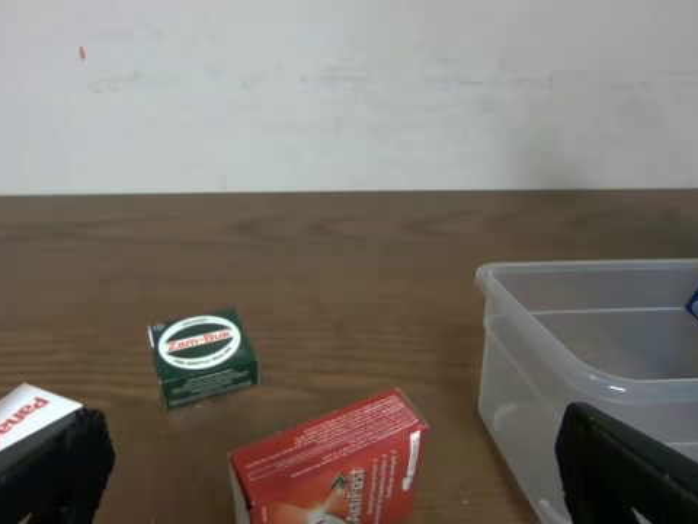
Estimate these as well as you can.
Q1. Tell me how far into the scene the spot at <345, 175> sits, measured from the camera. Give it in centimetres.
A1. 61.2

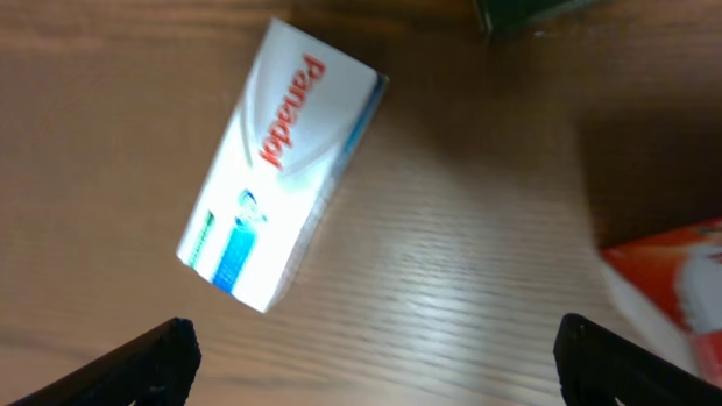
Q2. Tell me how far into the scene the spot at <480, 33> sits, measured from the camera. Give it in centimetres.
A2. 15.8

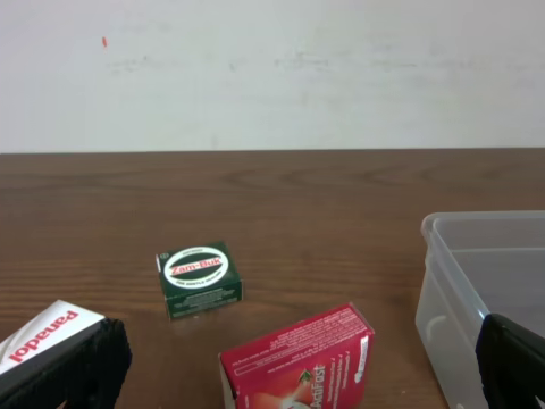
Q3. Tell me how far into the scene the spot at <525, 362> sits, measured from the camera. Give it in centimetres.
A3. 7.2

